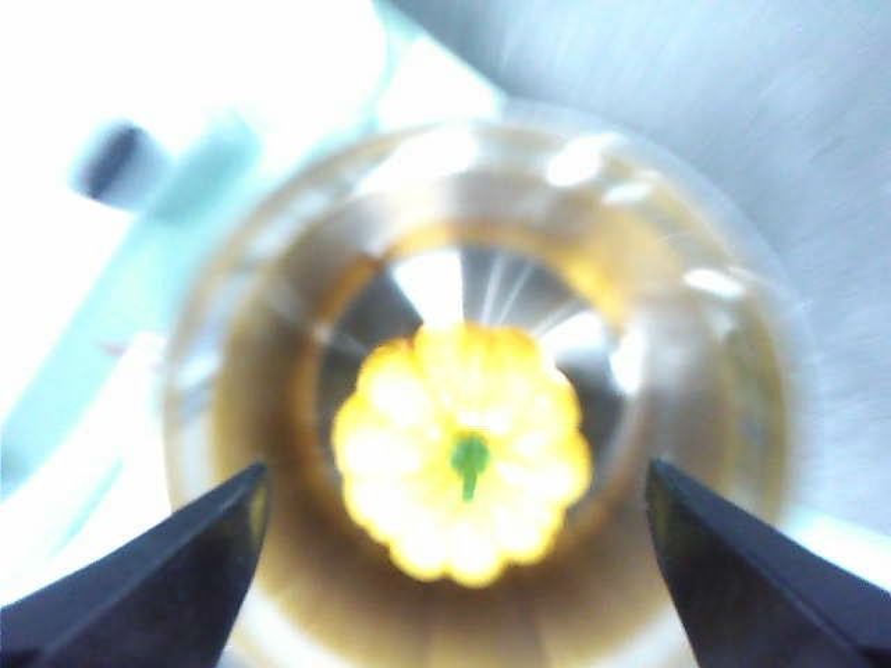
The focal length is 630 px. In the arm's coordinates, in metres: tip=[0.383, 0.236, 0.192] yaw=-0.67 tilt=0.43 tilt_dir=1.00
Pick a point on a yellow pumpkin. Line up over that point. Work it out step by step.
Yellow pumpkin: at (460, 472)
Going straight down, the gripper lands at: (467, 445)
Gap right in the picture ≈ -0.002 m
Gap up in the picture ≈ -0.007 m
Picture right, in the arm's axes = (cos(yaw), sin(yaw)) = (cos(-0.67), sin(-0.67)) = (0.784, -0.621)
Picture up, in the arm's axes = (-sin(yaw), cos(yaw)) = (0.621, 0.784)
Move = gap right * picture right + gap up * picture up = -0.002 * (0.784, -0.621) + (-0.007) * (0.621, 0.784) = (-0.006, -0.004) m
New position = tip + move = (0.383, 0.236) + (-0.006, -0.004) = (0.377, 0.232) m
Length of the move = sqrt((-0.006)^2 + (-0.004)^2) = 0.007 m
Lined up before moving (within 0.02 m)? 0.007 < 0.02, so yes
